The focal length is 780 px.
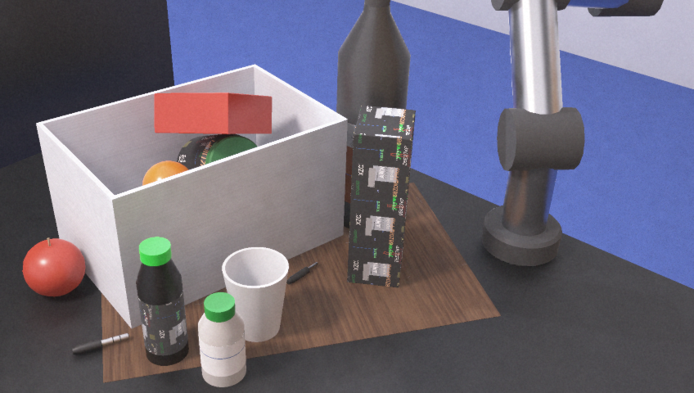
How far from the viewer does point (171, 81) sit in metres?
1.50

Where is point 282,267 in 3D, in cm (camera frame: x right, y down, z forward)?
(-6.9, 7.6, 84.3)

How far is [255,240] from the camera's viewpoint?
925 mm

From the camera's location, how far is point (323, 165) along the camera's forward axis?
943 millimetres

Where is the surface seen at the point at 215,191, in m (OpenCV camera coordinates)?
(-0.143, -0.006, 0.851)

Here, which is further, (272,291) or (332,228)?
(332,228)

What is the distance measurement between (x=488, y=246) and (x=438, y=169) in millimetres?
1994

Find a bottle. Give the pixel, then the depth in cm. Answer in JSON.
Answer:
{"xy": [161, 304], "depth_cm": 77.2}

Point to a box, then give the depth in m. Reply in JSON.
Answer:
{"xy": [213, 113], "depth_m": 0.891}

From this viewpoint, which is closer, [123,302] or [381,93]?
[123,302]

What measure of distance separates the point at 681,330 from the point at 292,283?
17.80 inches

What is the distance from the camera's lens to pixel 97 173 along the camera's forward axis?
3.194 ft

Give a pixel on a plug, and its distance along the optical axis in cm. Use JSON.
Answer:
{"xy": [97, 344], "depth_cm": 82.7}

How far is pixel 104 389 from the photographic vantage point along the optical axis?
2.581ft

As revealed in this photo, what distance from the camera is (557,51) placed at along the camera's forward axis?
3.041ft

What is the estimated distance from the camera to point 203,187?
838 millimetres

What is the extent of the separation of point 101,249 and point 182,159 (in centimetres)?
19.6

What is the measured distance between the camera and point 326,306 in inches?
35.59

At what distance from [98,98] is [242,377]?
75.8 cm

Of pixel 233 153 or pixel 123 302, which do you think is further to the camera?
pixel 233 153
